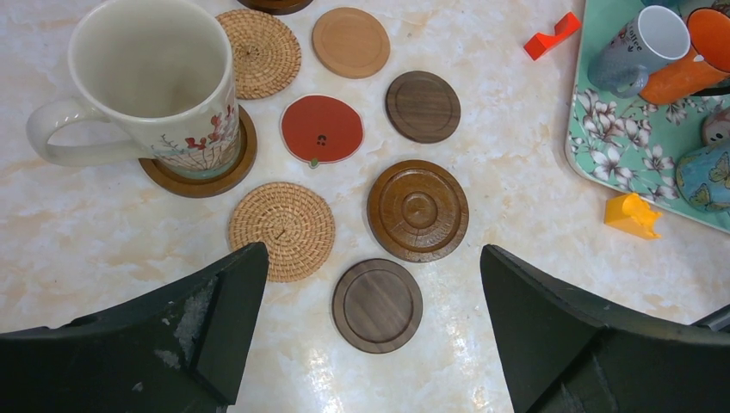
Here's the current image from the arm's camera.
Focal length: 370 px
Prompt: How wide must the gripper open to fit around the brown coaster at <379, 300>? Give it in inches. Digits only.
Response: 3.5

Prompt: Which sits closer to the camera, the blue mug at <650, 43> or the brown coaster at <379, 300>, in this frame?
Response: brown coaster

Prompt: Looking at this photo, is the cream mug at <151, 55> or the teal tray farther from where the picture was taken?
Response: teal tray

